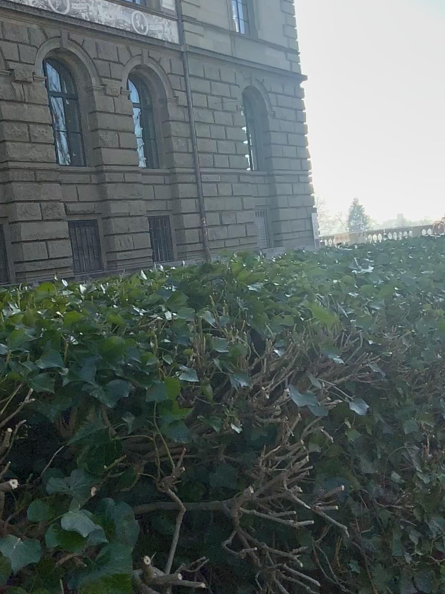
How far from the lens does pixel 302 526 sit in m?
1.41

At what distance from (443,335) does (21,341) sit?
1.45 meters

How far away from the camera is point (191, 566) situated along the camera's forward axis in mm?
1407

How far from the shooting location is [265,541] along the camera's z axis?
1420 millimetres

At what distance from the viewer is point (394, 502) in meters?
1.70

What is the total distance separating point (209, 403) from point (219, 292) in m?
0.36

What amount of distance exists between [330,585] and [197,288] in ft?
2.47

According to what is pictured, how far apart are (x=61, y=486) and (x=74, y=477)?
23 millimetres

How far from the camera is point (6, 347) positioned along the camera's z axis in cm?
99

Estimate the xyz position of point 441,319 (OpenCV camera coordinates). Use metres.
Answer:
(0.70, 0.07, 2.12)

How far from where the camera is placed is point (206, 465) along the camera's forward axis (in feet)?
4.70

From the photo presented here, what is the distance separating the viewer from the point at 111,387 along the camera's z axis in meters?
1.02

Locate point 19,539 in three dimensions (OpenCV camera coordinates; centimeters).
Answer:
(-29, 34, 92)

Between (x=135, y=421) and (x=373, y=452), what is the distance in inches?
33.0

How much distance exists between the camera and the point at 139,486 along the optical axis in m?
1.27

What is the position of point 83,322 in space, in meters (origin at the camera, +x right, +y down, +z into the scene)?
(-0.24, 0.05, 1.13)

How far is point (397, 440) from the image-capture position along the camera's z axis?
1744 millimetres
